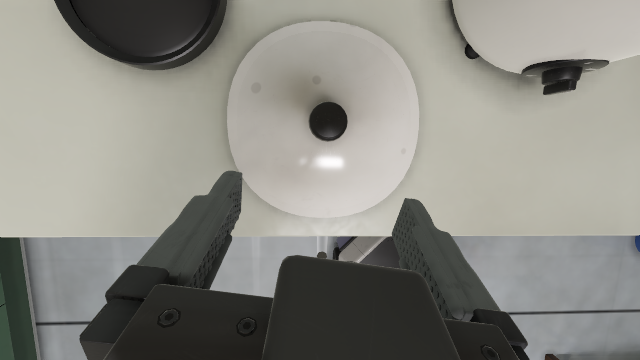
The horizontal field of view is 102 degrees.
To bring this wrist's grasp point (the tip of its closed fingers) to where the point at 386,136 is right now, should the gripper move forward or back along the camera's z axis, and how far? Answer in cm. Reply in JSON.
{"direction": "forward", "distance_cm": 16.0}

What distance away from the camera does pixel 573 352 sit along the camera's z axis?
1359 millimetres

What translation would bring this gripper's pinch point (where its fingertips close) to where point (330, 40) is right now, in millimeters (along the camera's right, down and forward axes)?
(11, -178, 148)

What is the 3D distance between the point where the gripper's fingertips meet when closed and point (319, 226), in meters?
0.202

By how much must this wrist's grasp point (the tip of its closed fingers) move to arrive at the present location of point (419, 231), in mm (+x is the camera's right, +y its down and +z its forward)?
(48, 10, -31)

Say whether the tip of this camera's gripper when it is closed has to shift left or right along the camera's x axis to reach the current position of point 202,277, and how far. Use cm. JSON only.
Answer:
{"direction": "left", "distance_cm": 4.8}

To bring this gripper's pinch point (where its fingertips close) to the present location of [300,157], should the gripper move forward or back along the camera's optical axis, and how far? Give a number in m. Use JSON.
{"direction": "forward", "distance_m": 0.150}

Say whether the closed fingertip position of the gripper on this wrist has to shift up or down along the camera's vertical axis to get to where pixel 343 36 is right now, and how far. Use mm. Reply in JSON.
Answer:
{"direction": "up", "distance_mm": 184}

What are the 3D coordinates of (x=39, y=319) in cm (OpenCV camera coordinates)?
(-125.6, 62.5, 116.7)

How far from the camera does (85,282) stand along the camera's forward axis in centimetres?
115.6

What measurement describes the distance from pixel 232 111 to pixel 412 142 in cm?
22.7

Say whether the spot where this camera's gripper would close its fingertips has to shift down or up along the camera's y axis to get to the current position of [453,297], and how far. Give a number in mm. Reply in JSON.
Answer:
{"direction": "down", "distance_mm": 27}

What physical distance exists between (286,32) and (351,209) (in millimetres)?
229

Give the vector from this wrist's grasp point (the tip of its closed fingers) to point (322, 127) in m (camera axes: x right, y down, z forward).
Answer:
(0.002, -0.070, 0.116)

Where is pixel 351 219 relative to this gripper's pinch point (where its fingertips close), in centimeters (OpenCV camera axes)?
(4.2, 3.9, 19.7)

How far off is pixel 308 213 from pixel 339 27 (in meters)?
0.229

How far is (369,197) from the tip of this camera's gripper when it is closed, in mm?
191

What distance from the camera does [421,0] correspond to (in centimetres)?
32.1

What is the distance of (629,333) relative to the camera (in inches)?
53.67

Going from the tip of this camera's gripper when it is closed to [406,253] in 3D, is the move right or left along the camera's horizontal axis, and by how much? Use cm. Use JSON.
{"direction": "right", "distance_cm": 4.5}
